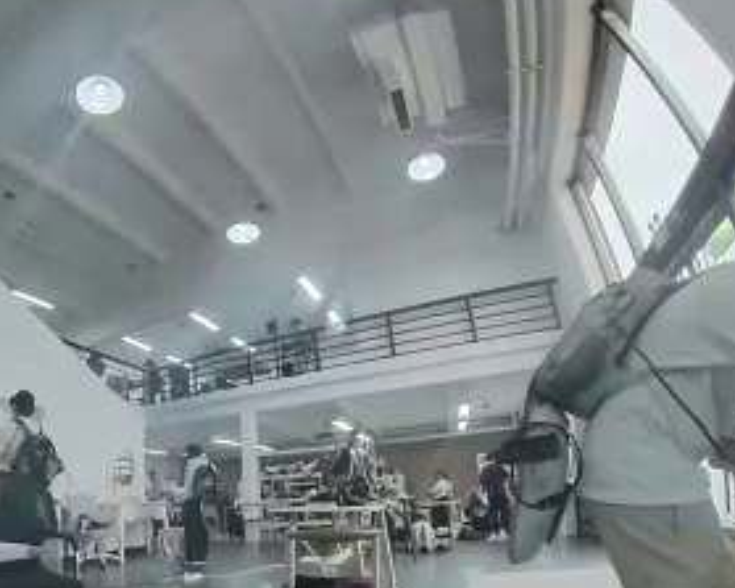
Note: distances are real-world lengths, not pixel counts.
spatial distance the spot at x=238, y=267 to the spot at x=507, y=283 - 4.39 m.
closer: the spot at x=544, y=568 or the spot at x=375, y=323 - The spot at x=544, y=568.
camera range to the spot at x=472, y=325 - 5.96 m.
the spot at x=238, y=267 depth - 7.21 m.
